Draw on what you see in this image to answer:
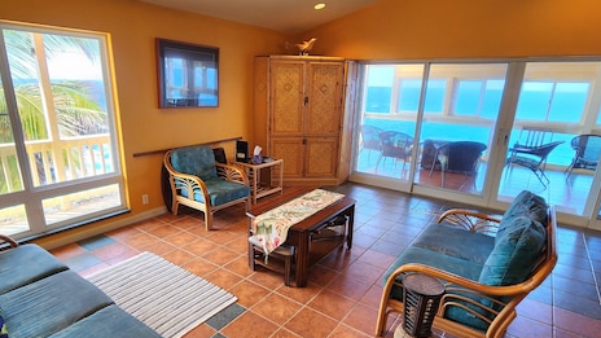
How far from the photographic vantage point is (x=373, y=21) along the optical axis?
517 cm

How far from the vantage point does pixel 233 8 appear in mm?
4206

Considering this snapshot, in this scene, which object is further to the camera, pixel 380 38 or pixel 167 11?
pixel 380 38

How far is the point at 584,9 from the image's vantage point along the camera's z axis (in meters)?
3.90

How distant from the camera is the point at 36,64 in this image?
9.81 feet

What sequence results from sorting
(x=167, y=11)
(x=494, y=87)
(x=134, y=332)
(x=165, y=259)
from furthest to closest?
(x=494, y=87) > (x=167, y=11) > (x=165, y=259) > (x=134, y=332)

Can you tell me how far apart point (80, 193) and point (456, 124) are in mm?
4973

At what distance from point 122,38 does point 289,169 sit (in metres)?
2.95

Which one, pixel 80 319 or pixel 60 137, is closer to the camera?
pixel 80 319

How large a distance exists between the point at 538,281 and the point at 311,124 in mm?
4037

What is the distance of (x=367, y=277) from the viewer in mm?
2871

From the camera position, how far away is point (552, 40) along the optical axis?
13.4 ft

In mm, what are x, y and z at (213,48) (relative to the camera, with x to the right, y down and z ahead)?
(-1181, -1593, 4423)

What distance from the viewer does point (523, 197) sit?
2.44m

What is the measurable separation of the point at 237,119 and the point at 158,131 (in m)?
1.41

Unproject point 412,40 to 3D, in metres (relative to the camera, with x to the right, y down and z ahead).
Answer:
(1.58, -1.82, 4.92)

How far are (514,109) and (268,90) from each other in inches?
133

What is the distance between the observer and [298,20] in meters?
5.14

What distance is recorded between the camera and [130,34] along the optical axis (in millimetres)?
3498

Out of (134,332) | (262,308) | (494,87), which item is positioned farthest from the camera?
(494,87)

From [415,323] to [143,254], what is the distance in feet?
8.25

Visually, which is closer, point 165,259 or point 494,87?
point 165,259

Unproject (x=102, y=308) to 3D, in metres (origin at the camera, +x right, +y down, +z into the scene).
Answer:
(-1.05, 0.74, 1.65)
